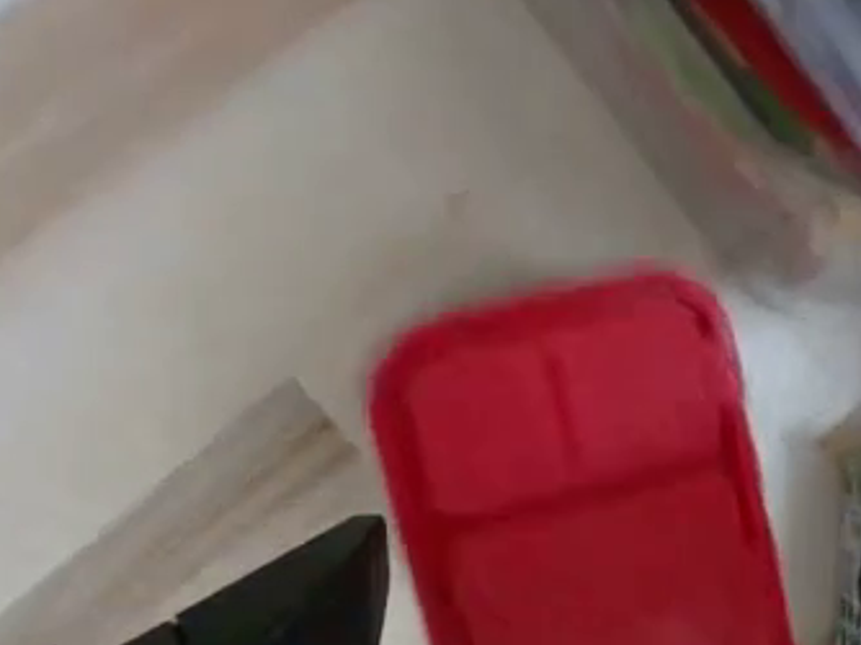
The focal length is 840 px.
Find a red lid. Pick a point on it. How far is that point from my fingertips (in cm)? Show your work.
Where the fingertips would meet: pixel (635, 559), depth ≈ 10.9 cm
Red lid: pixel (555, 406), depth ≈ 10.6 cm
Forward = object depth − fingertip depth = 10.6 − 10.9 = -0.3 cm
Right of the fingertips ≈ -1.0 cm
Down from the fingertips ≈ -2.0 cm
Distance = √(forward² + right² + down²) = √((-0.3)² + (-1.0)² + (-2.0)²) = 2.3 cm
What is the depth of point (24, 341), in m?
0.171
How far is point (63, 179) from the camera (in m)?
0.169
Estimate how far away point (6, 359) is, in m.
0.171
